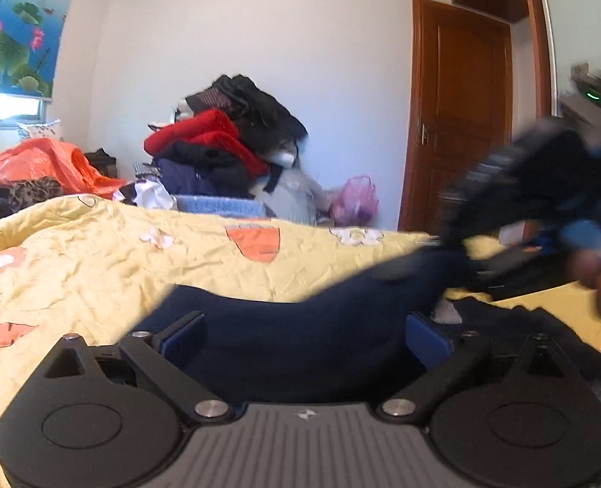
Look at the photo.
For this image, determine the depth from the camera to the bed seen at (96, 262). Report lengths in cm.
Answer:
Estimated at 34.9 centimetres.
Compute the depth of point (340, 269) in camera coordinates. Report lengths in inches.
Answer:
I'd estimate 16.6 inches.
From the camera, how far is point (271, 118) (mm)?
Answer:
Around 1855 millimetres.
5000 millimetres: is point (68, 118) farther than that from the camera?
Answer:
nope
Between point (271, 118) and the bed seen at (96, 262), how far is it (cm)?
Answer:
170.4 centimetres or so.
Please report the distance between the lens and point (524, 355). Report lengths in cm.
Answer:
Its depth is about 7.1 centimetres.
